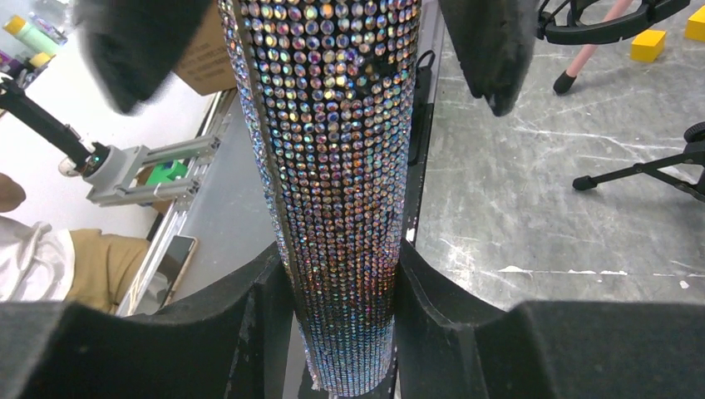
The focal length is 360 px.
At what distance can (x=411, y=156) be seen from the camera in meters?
0.528

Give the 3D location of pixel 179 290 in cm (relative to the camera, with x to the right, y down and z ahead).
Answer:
(-31.2, 16.1, 62.5)

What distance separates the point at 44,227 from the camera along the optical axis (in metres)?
0.913

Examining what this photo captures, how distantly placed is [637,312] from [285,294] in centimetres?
9.0

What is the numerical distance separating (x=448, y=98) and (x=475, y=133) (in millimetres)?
90

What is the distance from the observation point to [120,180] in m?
0.882

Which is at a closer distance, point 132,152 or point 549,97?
point 549,97

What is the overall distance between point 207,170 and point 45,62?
1.779 m

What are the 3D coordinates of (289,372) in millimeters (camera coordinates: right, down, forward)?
(-86, 216, 443)

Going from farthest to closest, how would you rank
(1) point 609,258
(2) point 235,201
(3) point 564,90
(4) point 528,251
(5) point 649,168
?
(2) point 235,201
(3) point 564,90
(4) point 528,251
(1) point 609,258
(5) point 649,168

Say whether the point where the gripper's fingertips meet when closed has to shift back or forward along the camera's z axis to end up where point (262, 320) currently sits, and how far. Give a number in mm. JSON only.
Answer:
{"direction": "back", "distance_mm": 66}

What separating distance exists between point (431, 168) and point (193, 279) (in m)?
0.445

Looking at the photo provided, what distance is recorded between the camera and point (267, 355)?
8.6 cm

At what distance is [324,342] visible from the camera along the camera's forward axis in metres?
0.122

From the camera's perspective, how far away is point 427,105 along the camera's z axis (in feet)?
1.875

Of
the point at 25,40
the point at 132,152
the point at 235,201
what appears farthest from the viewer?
the point at 25,40

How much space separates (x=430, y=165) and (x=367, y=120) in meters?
0.453

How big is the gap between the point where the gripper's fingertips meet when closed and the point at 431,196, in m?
0.349

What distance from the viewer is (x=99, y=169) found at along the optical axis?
0.866 m

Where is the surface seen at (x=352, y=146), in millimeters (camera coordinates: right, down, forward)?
(-1, -10, 73)

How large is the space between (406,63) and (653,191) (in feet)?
1.344

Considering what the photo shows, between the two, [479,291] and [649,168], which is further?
[479,291]

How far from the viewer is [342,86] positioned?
6.4cm

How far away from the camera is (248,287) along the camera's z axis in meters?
0.088

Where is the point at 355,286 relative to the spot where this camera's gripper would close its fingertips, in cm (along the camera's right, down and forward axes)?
(0.5, 0.6, -4.7)

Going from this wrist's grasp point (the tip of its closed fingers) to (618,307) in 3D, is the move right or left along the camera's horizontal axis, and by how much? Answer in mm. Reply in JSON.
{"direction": "right", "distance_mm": 30}

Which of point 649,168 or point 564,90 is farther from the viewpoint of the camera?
point 564,90
